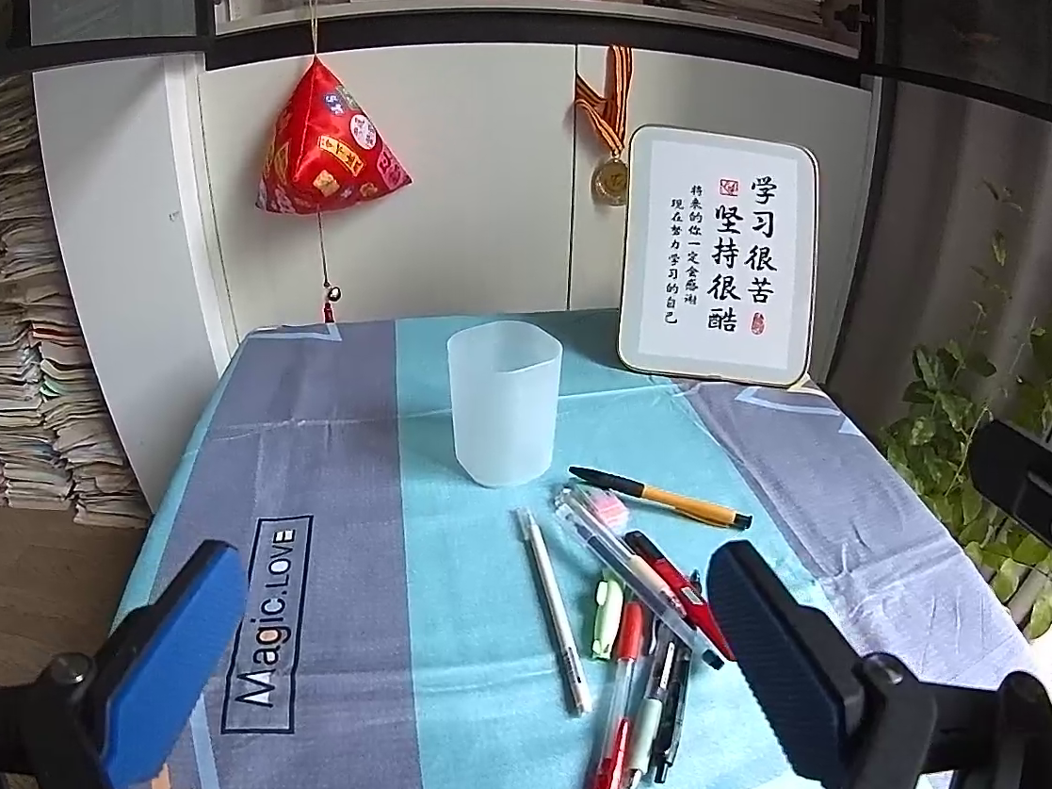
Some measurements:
Prompt: If the frosted translucent cup and the red ornament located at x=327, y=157 got mixed up and traded places, where would the red ornament sit relative to the frosted translucent cup afterward, left or right?
Response: Right.

Prompt: Which side of the red ornament, left or right as the camera sees it, would you poke so that it slides closer to the frosted translucent cup?
Response: Left.

Prompt: If the arm drove the camera straight at either of the red pen located at x=604, y=782 or the red ornament at the same speed, which would leave less time to stop before impact?
Response: The red pen.

